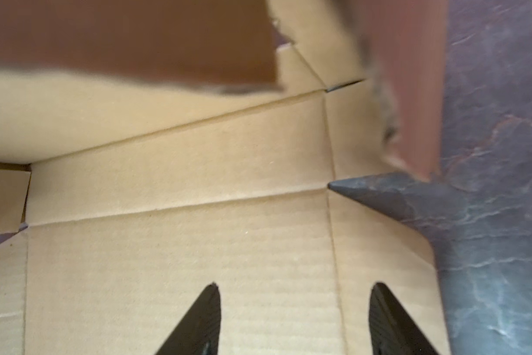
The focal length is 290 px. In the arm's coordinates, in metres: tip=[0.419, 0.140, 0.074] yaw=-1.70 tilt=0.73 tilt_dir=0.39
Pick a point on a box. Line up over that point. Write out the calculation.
Box: pixel (170, 192)
Spot straight below the gripper: (340, 260)
Gap right in the picture ≈ -0.113 m
Gap up in the picture ≈ 0.030 m
Picture right, in the arm's axes = (cos(yaw), sin(yaw)) = (cos(-1.70), sin(-1.70)) = (-0.129, -0.992)
Picture up, in the arm's axes = (-sin(yaw), cos(yaw)) = (0.992, -0.129)
Move = gap right × picture right + gap up × picture up = -0.113 × (-0.129, -0.992) + 0.030 × (0.992, -0.129) = (0.044, 0.108) m
Target = tip + move = (0.419, 0.140) + (0.044, 0.108) = (0.463, 0.248) m
Distance to move = √(0.044² + 0.108²) = 0.117 m
Lined up already (within 0.02 m)? 0.117 ≥ 0.02, so no
